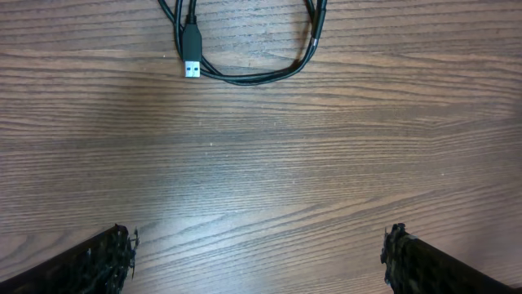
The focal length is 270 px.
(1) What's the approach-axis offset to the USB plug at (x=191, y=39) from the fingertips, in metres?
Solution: about 0.157 m
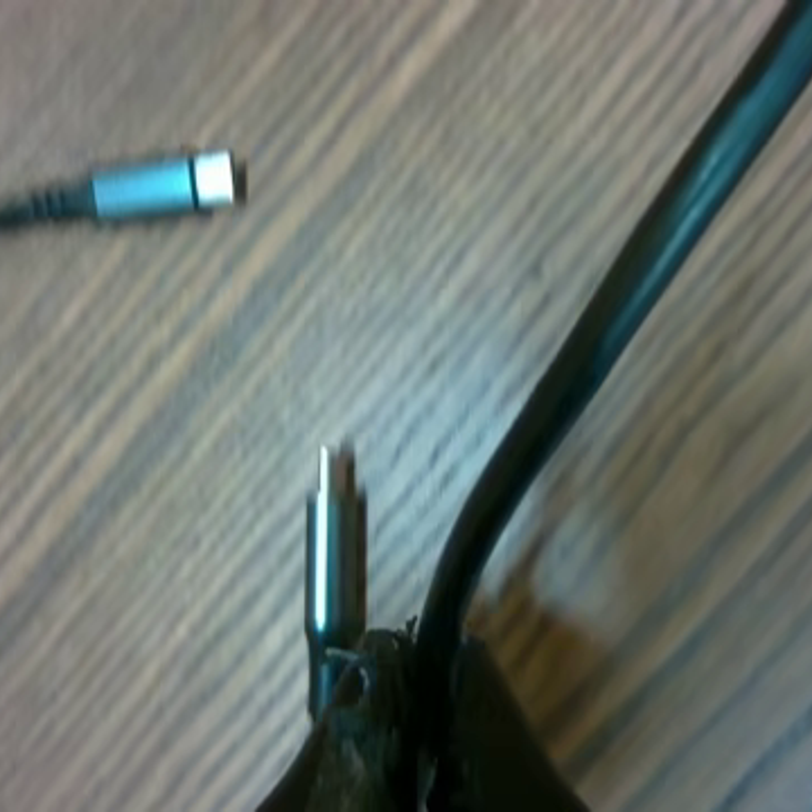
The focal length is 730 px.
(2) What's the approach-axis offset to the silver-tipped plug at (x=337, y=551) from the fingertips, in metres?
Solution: about 0.032 m
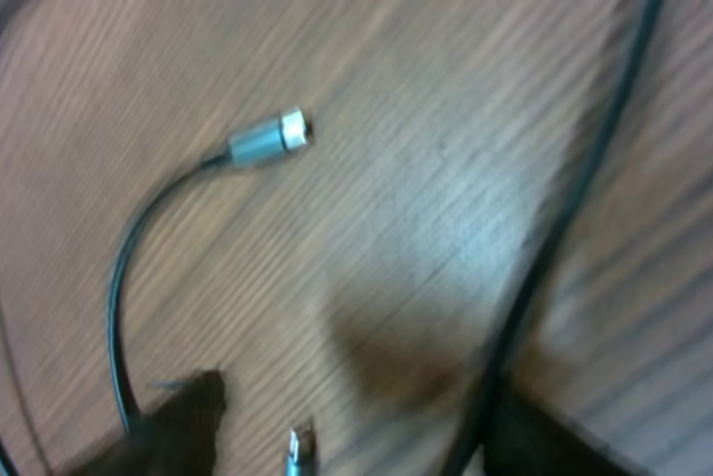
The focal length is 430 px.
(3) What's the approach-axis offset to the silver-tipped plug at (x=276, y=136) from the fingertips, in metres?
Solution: about 0.070 m
